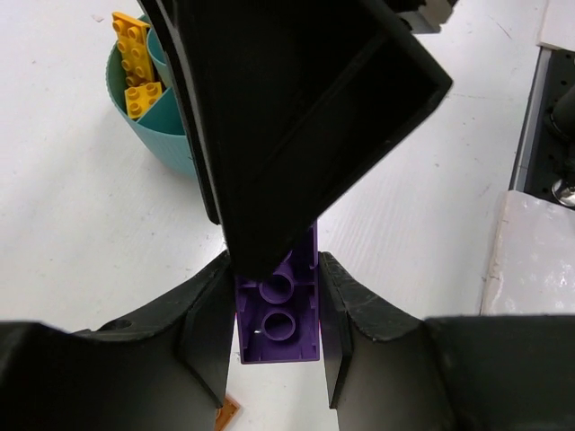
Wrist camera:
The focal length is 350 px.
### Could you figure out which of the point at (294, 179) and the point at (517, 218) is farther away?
point at (517, 218)

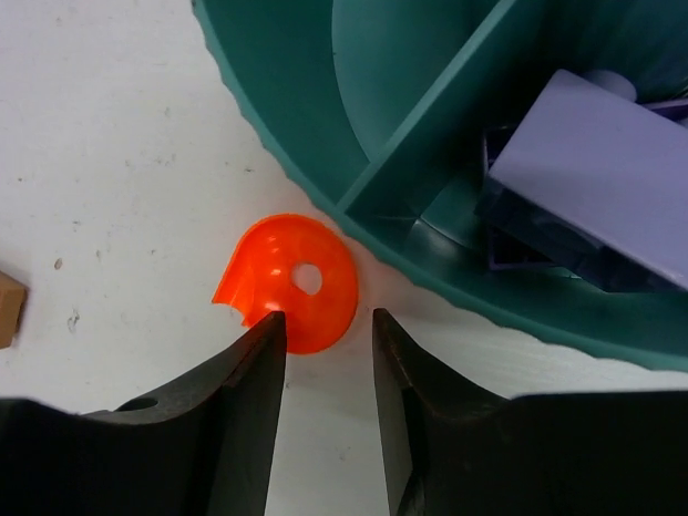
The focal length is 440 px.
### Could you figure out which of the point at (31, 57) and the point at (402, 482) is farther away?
point at (31, 57)

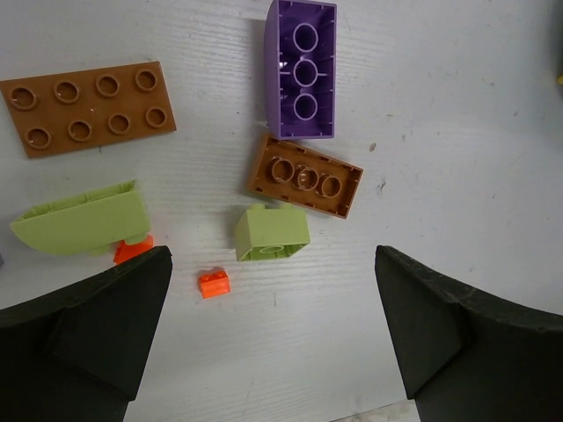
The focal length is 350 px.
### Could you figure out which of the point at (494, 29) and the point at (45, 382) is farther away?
point at (494, 29)

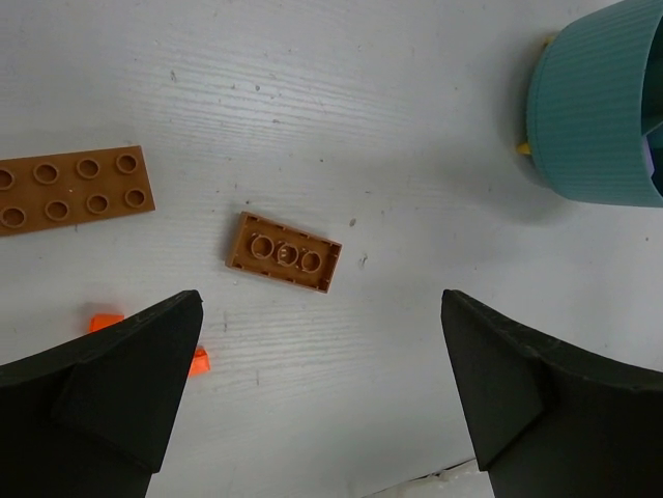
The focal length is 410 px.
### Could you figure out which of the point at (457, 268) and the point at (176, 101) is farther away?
point at (457, 268)

